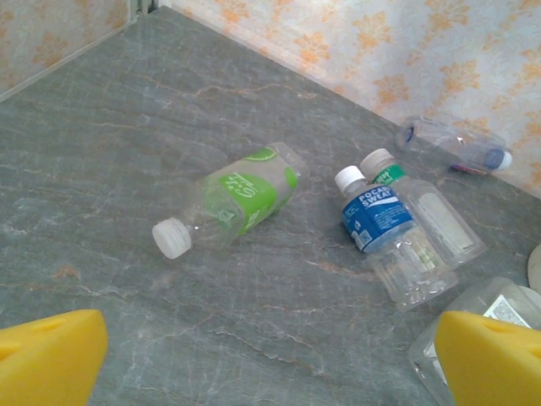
tool tip to the white-labelled bottle at (507,310) along axis ... 7 in
camera range to the blue-labelled bottle at (379,222) ... 13 in
gripper advance needed to reach the green-labelled bottle at (241,196) ... 8 in
the blue-labelled bottle at (379,222) left/right of gripper ... right
